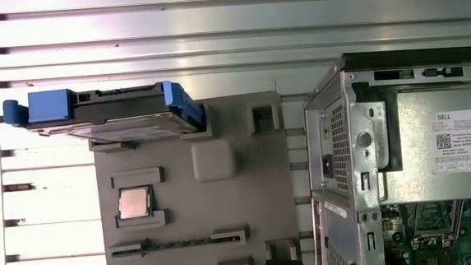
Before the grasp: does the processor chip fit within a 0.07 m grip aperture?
yes
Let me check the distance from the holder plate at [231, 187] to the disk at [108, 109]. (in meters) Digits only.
0.178
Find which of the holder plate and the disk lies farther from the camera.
holder plate
